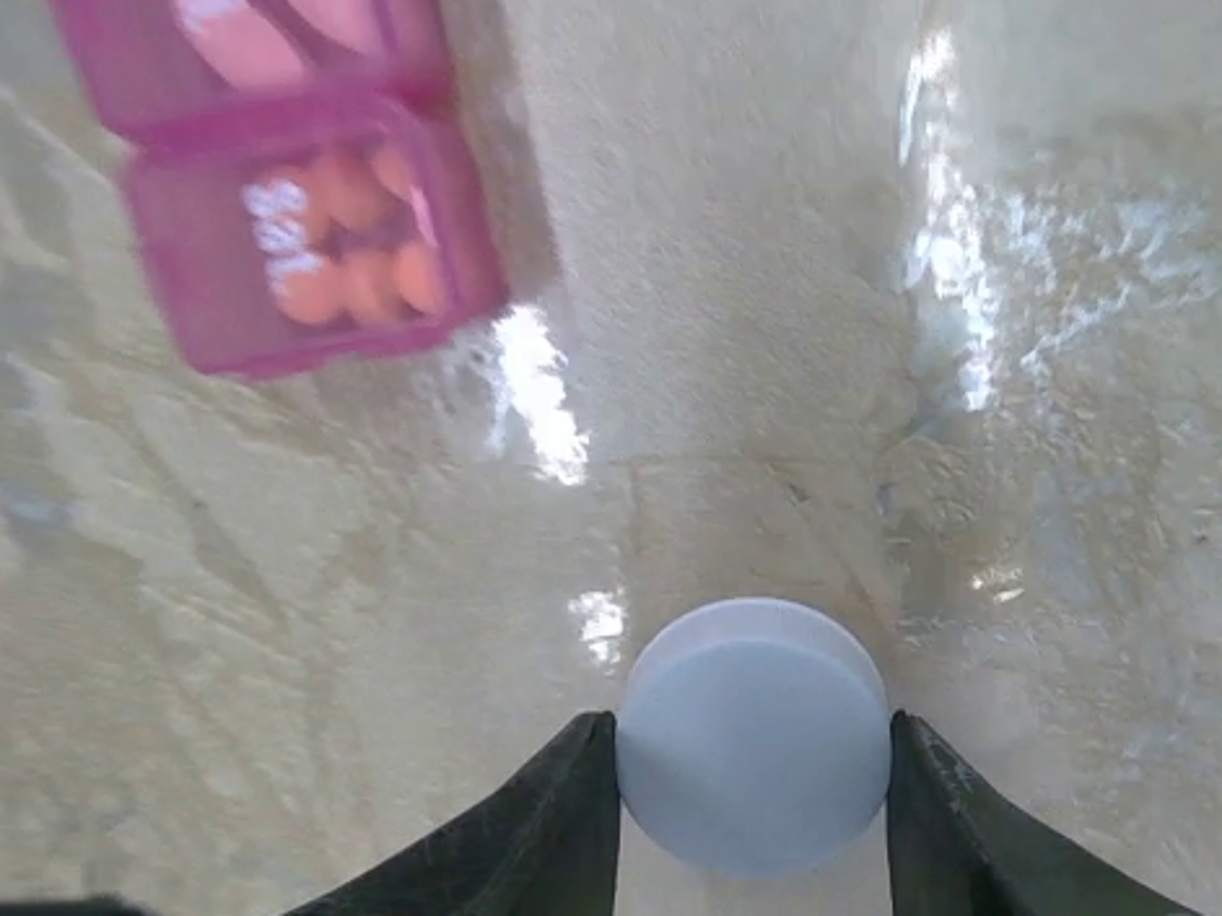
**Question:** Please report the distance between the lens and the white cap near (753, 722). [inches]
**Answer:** About 5.4 inches.

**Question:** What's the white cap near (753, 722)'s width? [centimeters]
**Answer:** About 3.6 centimeters.

